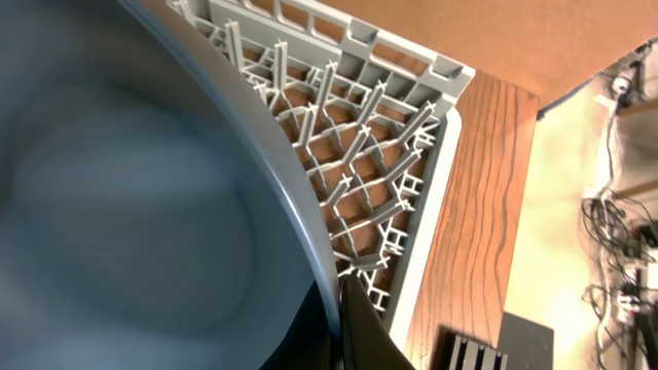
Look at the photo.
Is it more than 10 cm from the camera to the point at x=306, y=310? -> No
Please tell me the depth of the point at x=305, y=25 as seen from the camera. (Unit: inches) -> 14.6 in
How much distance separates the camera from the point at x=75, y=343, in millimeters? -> 138 mm
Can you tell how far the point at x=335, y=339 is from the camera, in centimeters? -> 6.7 cm
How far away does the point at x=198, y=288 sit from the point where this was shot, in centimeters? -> 13.2 cm
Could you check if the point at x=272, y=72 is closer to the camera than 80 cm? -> Yes
